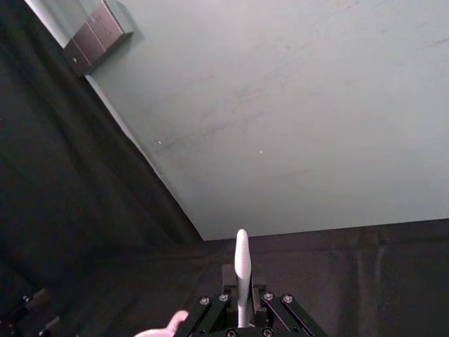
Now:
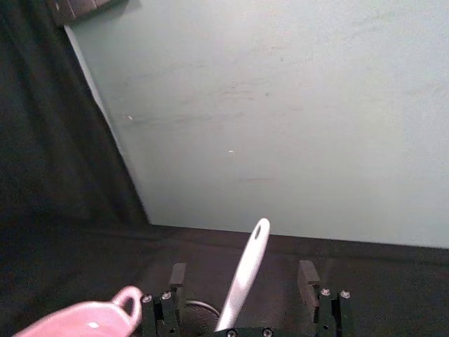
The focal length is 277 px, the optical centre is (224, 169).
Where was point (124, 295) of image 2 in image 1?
[176, 319]
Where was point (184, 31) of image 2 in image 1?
[187, 48]
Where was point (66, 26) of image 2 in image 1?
[86, 75]
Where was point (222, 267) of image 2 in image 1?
[269, 273]
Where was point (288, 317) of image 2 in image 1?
[344, 318]
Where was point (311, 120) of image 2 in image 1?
[334, 100]
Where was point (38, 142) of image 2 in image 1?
[86, 184]
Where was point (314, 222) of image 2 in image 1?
[365, 204]
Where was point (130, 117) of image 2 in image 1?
[159, 142]
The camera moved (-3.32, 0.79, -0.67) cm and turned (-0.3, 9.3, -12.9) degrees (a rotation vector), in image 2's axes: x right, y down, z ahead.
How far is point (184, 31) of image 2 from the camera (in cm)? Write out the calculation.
Match in image 1: (187, 48)
Lens distortion: small
Without the rotation = (187, 48) rotated by (0.3, -9.3, 12.9) degrees = (170, 32)
Shift in x = 170 - 184 = -14 px
Pixels from centre = 170 - 224 = -54 px
Depth = (focal length * move right - pixels from centre * move ahead) / shift = (277 * (-3.32) - (-54) * (-0.67)) / (-14) = (-919.64 - 36.18) / (-14) = -955.82 / (-14) = 68.3 cm
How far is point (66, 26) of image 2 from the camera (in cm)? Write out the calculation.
Match in image 1: (86, 75)
Lens distortion: small
Without the rotation = (86, 75) rotated by (0.3, -9.3, 12.9) degrees = (53, 28)
Shift in x = 53 - 66 = -13 px
Pixels from centre = 53 - 224 = -171 px
Depth = (focal length * move right - pixels from centre * move ahead) / shift = (277 * (-3.32) - (-171) * (-0.67)) / (-13) = (-919.64 - 114.57) / (-13) = -1034.21 / (-13) = 79.6 cm
